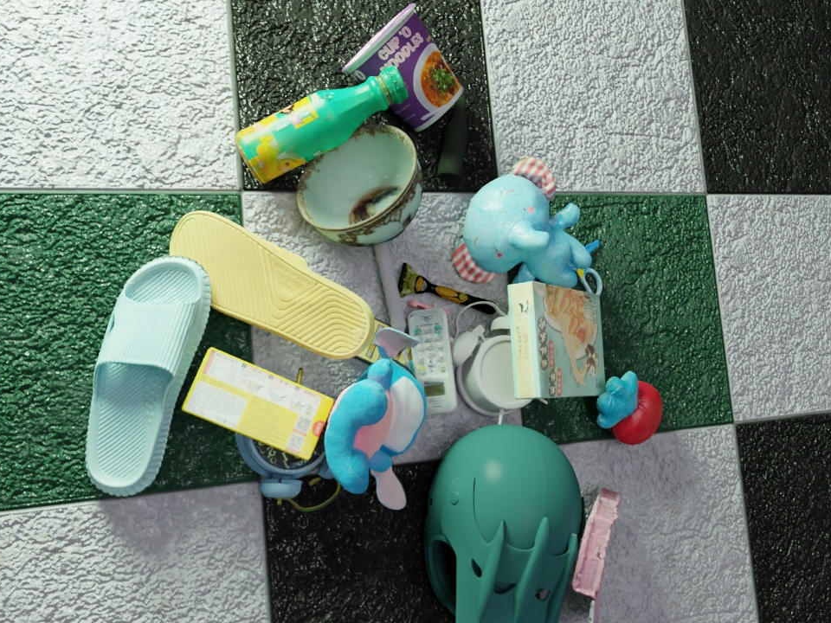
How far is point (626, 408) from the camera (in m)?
1.057
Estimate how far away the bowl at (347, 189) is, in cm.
97.7
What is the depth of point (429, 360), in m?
0.997
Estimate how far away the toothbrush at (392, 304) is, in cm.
101.1
